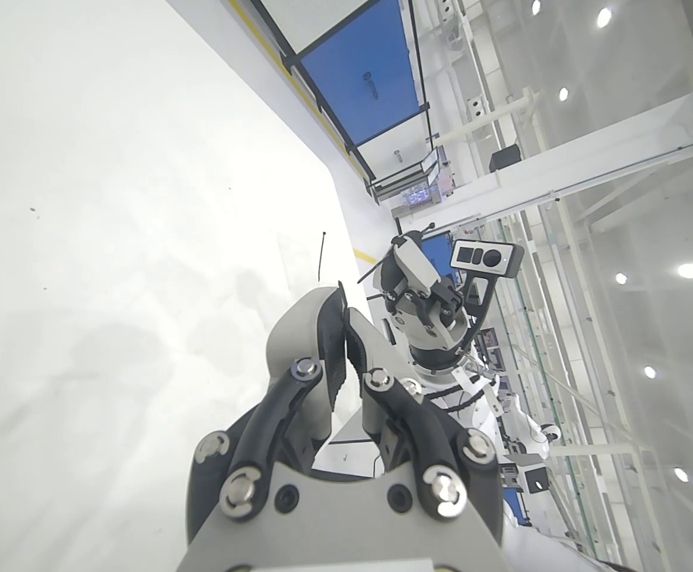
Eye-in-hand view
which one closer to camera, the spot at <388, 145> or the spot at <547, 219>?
The spot at <388, 145>.
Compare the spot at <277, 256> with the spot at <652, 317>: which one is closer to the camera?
Looks like the spot at <277, 256>.
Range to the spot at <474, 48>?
12.8 feet or so.
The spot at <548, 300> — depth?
Around 13.6 feet.
